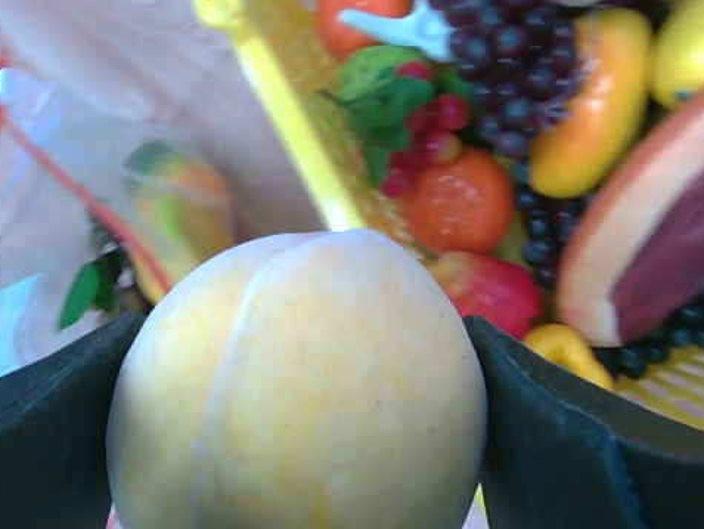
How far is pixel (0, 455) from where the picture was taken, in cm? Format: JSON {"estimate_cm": 8.0}
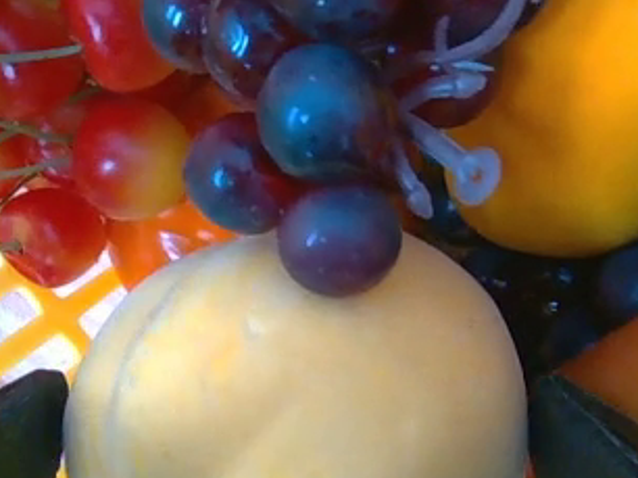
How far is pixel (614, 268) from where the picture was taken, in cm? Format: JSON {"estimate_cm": 16.1}
